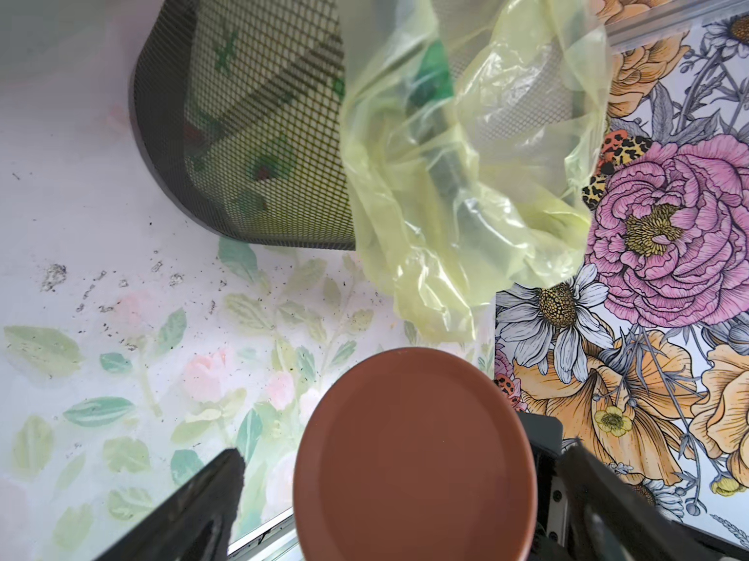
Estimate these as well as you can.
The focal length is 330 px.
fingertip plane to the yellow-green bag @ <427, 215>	1.7 in
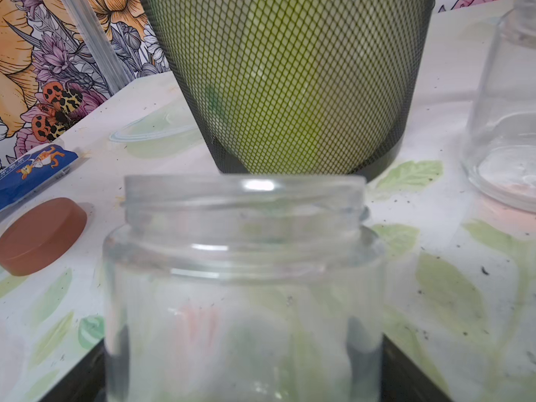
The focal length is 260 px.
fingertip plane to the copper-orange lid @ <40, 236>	5.2 in
